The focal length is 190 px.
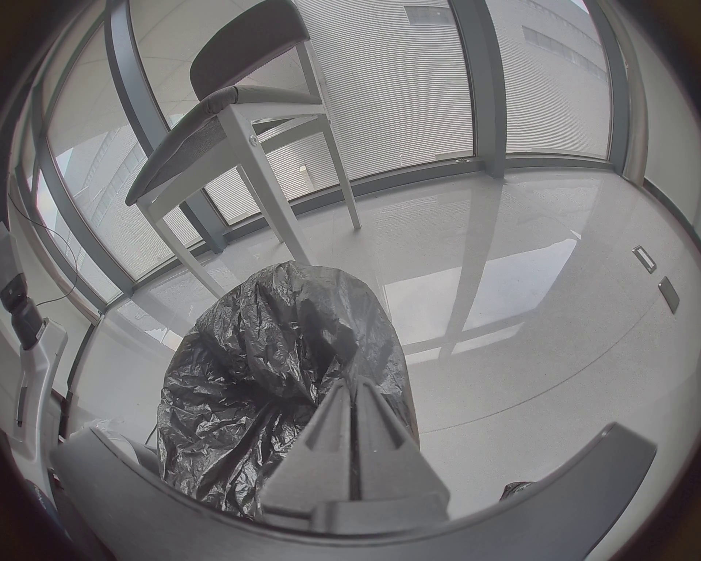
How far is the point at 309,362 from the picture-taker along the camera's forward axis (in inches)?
4.67

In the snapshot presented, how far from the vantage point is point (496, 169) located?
0.650 m

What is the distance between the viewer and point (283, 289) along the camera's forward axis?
0.138 metres

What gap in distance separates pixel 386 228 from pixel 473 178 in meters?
0.557

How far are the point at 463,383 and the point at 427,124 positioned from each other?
3.256 ft

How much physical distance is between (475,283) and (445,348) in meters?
0.176

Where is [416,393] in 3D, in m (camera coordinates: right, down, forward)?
(0.112, 0.190, 0.279)

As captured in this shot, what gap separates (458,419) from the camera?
227 millimetres

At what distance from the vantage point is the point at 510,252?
40.1 centimetres

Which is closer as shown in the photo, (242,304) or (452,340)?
(242,304)

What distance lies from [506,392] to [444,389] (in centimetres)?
10.9

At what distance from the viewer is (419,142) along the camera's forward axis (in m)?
0.738

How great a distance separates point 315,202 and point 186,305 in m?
0.766

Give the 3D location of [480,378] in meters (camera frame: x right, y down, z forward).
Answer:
(0.220, 0.166, 0.257)

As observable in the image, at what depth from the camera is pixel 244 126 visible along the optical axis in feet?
0.546

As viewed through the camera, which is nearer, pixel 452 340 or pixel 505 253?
pixel 452 340

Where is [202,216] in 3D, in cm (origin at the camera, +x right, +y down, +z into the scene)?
(-76.3, -33.0, 79.9)

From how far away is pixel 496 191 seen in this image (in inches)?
23.84

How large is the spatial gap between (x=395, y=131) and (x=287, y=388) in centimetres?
98.7

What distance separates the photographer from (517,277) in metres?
0.351

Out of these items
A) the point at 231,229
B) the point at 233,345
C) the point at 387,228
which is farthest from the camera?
the point at 231,229

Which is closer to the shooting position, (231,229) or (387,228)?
(387,228)

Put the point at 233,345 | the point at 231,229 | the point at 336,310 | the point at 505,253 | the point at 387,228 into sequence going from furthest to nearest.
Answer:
the point at 231,229
the point at 387,228
the point at 505,253
the point at 233,345
the point at 336,310
